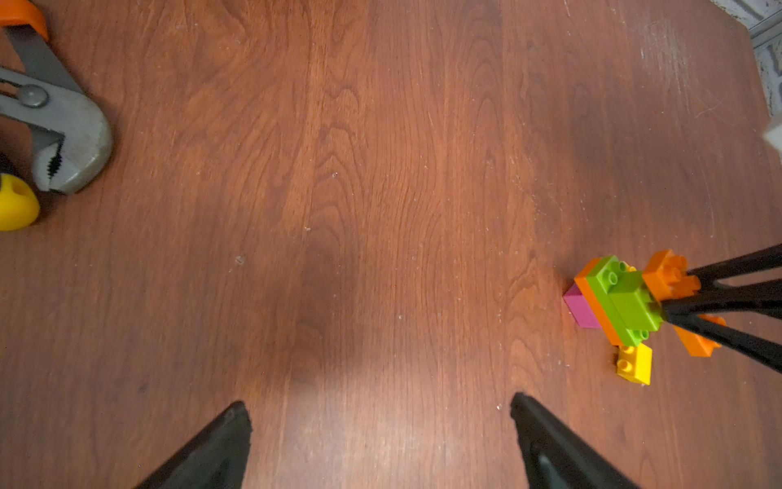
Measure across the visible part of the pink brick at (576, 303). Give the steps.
Real size ≈ 3.9 cm
Endpoints: (568, 289), (591, 328)
Size in pixels = sqrt((591 - 568)^2 + (328 - 289)^2) = 45 px
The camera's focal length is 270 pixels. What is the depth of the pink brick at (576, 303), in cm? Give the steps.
Distance from the camera = focal length * real size / size in pixels = 270 * 3.9 / 45 = 23.4 cm
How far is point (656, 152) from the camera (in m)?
0.349
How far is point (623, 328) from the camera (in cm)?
22.8
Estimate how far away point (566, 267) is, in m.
0.260
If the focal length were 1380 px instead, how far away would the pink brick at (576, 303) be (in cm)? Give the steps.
Distance from the camera = focal length * real size / size in pixels = 1380 * 3.9 / 45 = 119.6 cm
